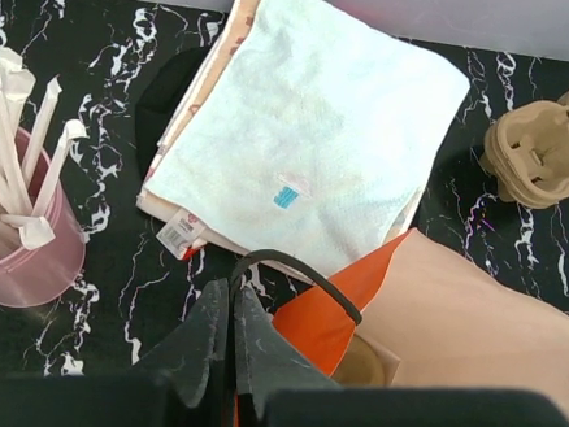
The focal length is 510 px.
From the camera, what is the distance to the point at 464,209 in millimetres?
585

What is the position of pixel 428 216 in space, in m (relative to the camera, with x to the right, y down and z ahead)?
(0.156, 0.003, 0.571)

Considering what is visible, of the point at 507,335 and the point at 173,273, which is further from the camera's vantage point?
the point at 173,273

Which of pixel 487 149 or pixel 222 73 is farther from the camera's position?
pixel 487 149

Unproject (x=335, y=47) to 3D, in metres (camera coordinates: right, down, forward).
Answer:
(0.052, -0.171, 0.533)

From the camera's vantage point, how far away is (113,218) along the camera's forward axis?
0.479m

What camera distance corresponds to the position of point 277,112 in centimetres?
51.2

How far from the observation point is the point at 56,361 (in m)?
0.425

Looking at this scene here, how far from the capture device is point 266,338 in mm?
104

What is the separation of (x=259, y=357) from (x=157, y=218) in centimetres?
41.6

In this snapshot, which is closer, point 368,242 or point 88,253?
point 88,253

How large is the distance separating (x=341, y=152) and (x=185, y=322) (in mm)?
418

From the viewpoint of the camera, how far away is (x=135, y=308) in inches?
18.02

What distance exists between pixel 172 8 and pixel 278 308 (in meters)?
0.537

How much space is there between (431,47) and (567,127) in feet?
0.606

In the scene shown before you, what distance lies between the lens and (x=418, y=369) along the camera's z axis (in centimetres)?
23.9

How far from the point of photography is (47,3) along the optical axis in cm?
53.8

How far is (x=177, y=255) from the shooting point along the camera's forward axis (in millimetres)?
477

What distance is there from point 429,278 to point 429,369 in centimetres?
4.4

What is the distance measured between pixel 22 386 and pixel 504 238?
0.613 metres

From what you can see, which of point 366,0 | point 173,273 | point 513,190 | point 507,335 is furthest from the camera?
point 366,0

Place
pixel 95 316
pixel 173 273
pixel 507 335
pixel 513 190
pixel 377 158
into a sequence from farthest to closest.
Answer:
pixel 513 190
pixel 377 158
pixel 173 273
pixel 95 316
pixel 507 335

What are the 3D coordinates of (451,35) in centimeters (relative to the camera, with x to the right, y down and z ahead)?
(20.4, -21.8, 64.7)
